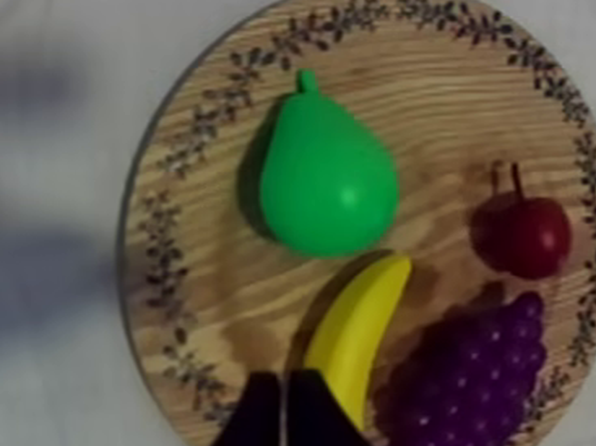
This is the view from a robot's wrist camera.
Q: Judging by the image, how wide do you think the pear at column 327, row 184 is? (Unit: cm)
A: Approximately 6.8 centimeters.
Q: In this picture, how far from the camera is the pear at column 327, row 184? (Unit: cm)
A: Approximately 30.0 centimeters.
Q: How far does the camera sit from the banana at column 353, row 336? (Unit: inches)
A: Approximately 13.1 inches.
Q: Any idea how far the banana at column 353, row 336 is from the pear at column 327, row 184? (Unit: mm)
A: Approximately 85 millimeters.
